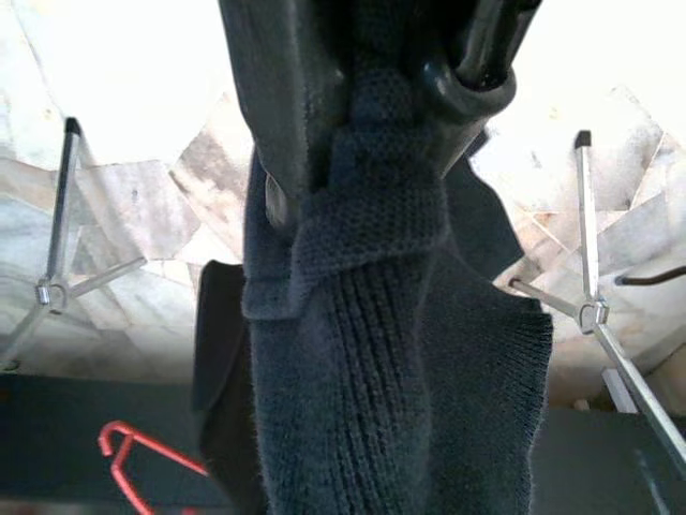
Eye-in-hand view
whats closer to the camera the point at column 292, row 64 or the point at column 93, row 163 -> point at column 292, row 64
Determine whether the point at column 109, row 265 is positioned farther from the camera than the point at column 566, row 189. Write 1 for yes and 0 for no. -> 1
Compare the depth of the point at column 162, row 243 and the point at column 143, row 77. Which is farther? -> point at column 162, row 243
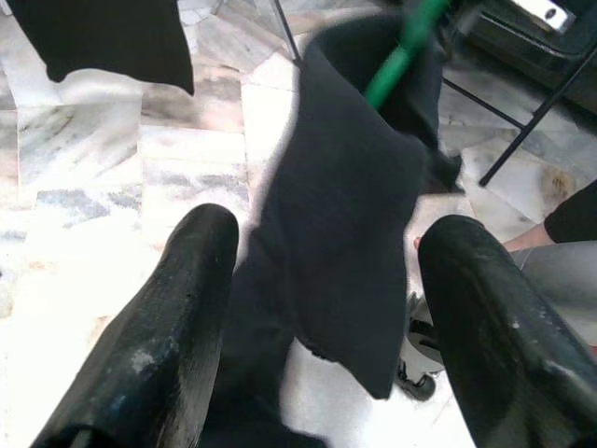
whats closer to the camera the point at column 312, row 367 or the point at column 160, row 342 -> point at column 160, row 342
Determine whether the point at column 217, row 152 is positioned farther from the camera than the point at column 402, row 413. Write 1 for yes and 0 for no. -> 1
Compare the depth of the point at column 529, row 212 and the point at column 34, row 244. Which is farther? -> point at column 529, row 212
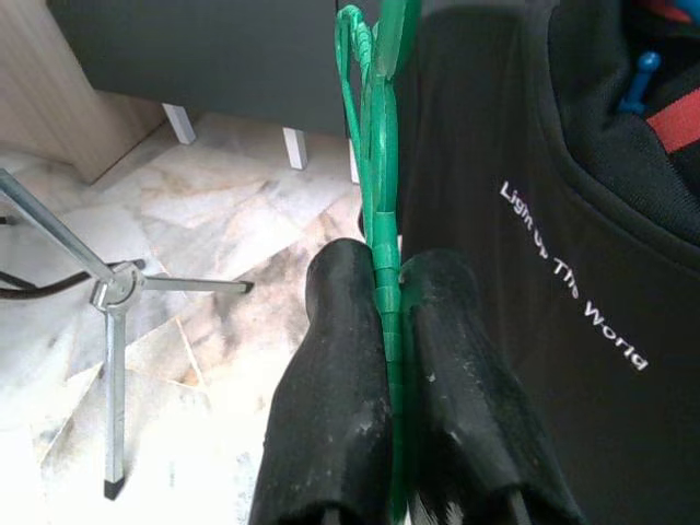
whats closer to the camera the point at column 24, row 305 or the point at column 363, row 303 -> point at column 363, row 303
Determine whether the point at column 166, row 260 is positioned farther from the camera than the point at column 240, row 372. Write 1 for yes and 0 for no. -> 1
Compare the depth of the point at column 166, row 270 and the point at column 116, row 368. Which is farther? -> point at column 166, row 270
